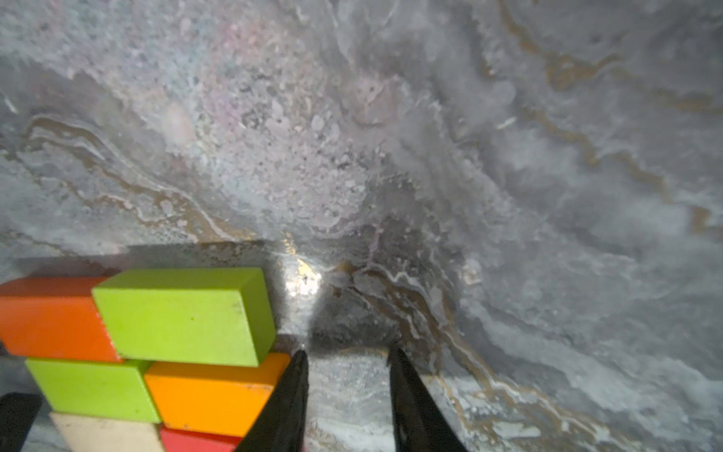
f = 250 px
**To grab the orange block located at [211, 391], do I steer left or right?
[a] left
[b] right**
a

